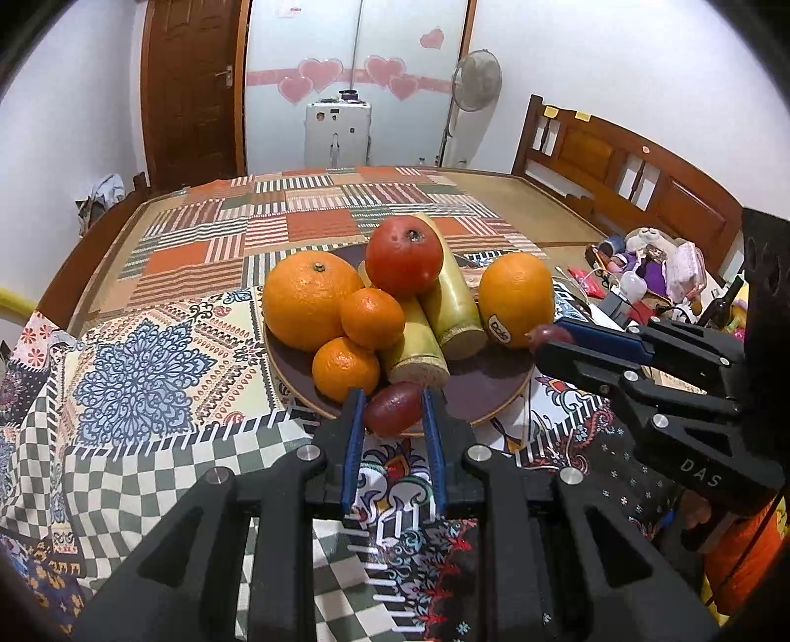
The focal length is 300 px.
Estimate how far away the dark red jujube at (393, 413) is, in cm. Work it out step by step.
Actual span ≈ 2.2 cm
Endpoints: (393, 384), (393, 438)
Span in pixels = 438 - 384 = 54 px
Distance from the camera = focal length * actual span / span in pixels = 300 * 2.2 / 54 = 12.2 cm
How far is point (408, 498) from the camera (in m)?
0.14
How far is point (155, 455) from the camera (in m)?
0.13
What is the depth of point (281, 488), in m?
0.06
